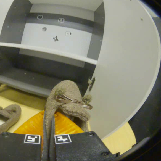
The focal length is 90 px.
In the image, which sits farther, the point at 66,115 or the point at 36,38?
the point at 36,38

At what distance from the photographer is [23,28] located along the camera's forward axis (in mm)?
429

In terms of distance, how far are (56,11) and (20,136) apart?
2.449 feet

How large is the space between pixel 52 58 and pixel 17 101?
1.211 ft

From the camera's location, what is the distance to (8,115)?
0.18 meters

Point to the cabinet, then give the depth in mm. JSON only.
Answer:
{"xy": [47, 51], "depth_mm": 282}

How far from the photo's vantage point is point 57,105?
127 mm

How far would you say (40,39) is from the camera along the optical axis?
511 millimetres

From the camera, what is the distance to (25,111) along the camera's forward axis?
311mm

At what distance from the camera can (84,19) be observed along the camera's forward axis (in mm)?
508

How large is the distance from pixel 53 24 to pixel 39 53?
0.26 meters

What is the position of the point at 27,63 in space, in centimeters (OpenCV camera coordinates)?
(-35.6, -13.1, 51.2)

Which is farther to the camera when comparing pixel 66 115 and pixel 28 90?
pixel 28 90

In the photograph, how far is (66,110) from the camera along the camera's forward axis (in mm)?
126

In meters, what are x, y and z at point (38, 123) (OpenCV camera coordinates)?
(-0.047, 0.063, 0.089)

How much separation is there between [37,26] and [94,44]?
0.43 meters

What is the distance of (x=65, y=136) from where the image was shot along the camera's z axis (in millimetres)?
69

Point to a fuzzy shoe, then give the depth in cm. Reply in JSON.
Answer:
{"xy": [67, 100], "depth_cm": 13.5}

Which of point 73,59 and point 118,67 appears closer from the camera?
point 118,67
